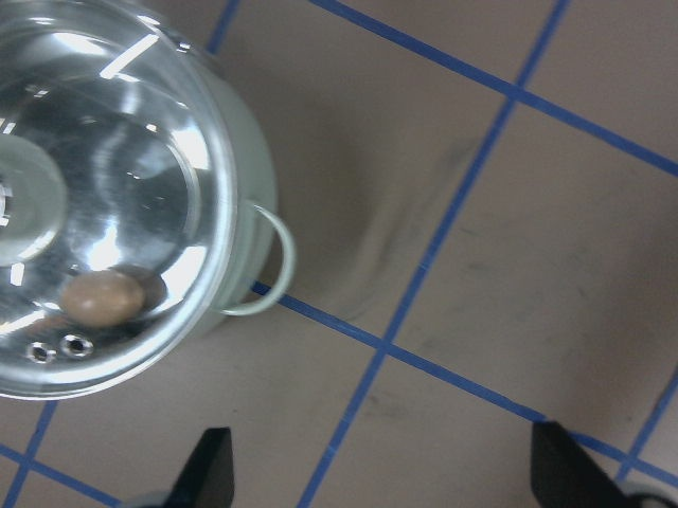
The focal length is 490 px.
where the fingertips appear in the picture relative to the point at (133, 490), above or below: above
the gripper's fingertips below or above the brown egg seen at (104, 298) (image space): below
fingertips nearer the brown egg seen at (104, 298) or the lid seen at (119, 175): the brown egg
